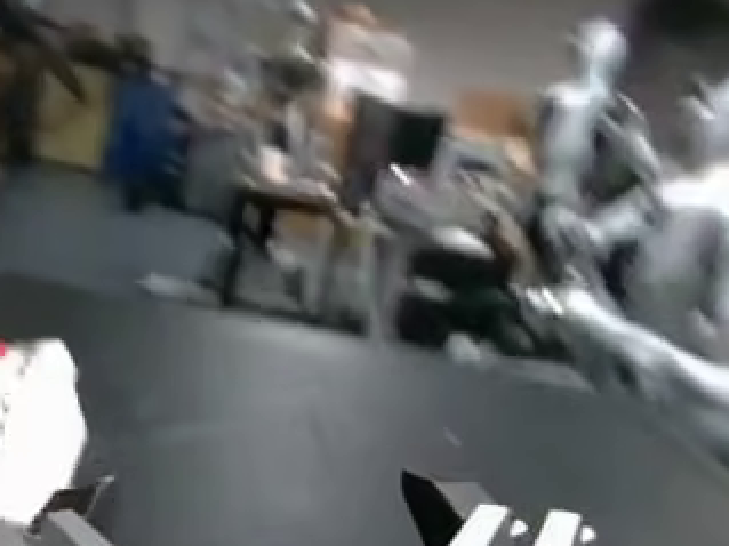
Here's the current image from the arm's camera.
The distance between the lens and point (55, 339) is 56 centimetres.
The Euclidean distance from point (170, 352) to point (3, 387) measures 20 centimetres.
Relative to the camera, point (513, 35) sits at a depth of 589 centimetres.
